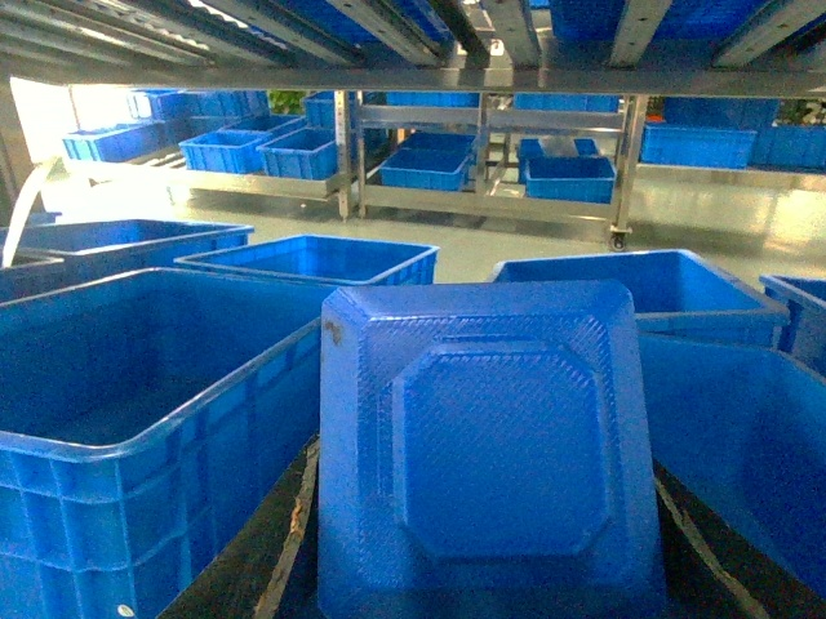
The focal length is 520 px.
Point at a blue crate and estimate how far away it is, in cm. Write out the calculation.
Pixel: (474, 497)
Edges: (322, 450), (648, 450)
Size in the image = 648 − 322 = 326 px
True size ≈ 4.3 cm
Depth = focal length × true size / size in the image = 520 × 4.3 / 326 = 6.9 cm
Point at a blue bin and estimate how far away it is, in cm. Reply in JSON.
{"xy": [687, 297], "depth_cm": 87.7}
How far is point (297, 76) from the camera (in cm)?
98.3
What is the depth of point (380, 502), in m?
0.064
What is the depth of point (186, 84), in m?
1.052
